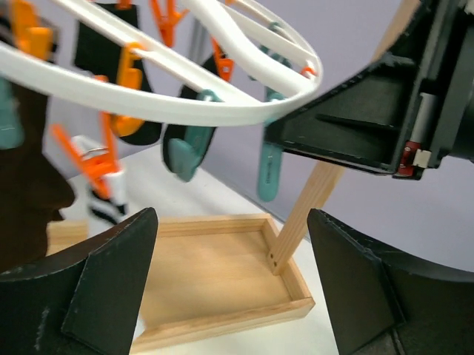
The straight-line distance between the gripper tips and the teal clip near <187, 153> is 3.0 inches.
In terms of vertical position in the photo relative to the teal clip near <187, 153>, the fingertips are further down.
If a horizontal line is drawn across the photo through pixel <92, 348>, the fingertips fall above it.
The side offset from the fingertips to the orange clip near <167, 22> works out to 3.5 inches left.
